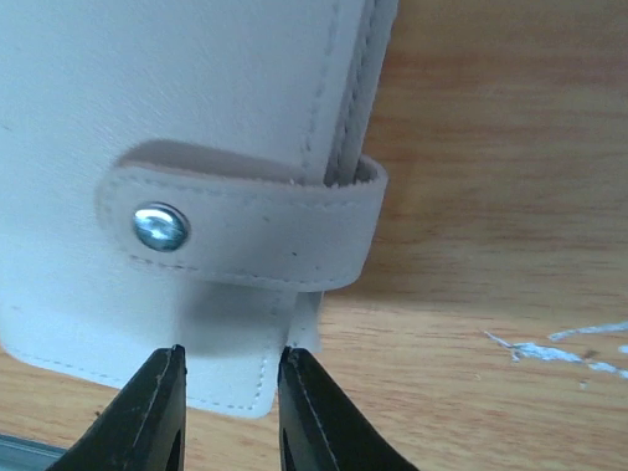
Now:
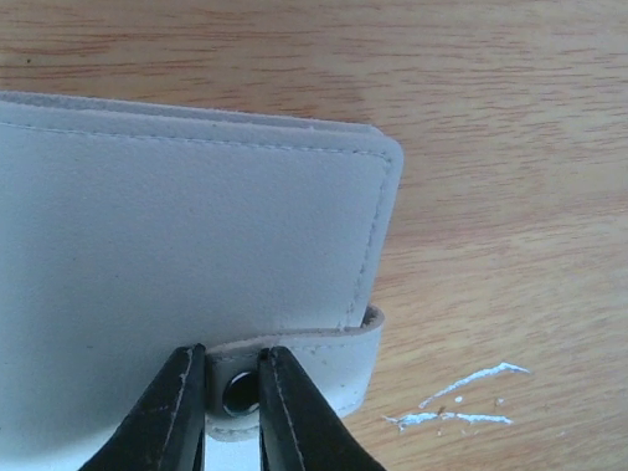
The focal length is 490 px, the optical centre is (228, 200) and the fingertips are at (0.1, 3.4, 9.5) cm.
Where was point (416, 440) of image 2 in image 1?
[540, 382]
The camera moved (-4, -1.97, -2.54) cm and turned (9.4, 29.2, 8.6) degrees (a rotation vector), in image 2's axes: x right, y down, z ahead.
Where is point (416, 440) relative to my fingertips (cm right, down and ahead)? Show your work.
Same point in image 1: (540, 382)
Lens distortion: small
With the camera's turn undone = (540, 382) rotated by (-9.4, -29.2, -8.6) degrees = (291, 412)
Shift in x = 291 - 416 = -125 px
Pixels from centre = 291 - 228 = 63 px
Depth = (focal length * move right - pixels from centre * move ahead) / shift = (490 * (-4) - 63 * (-2.54)) / (-125) = (-1960 - (-160.02)) / (-125) = -1799.98 / (-125) = 14.4 cm
Right of the camera = (x - centre x) * depth / focal length = (416 - 228) * 14.4 / 490 = 5.5 cm
Down from the camera = (y - centre y) * depth / focal length = (440 - 200) * 14.4 / 490 = 7.1 cm
Offset = (right, down, depth) - fingertips = (5.5, 7.1, 14.4) - (0.1, 3.4, 9.5) = (5.4, 3.7, 4.9) cm
Between the fingers? no
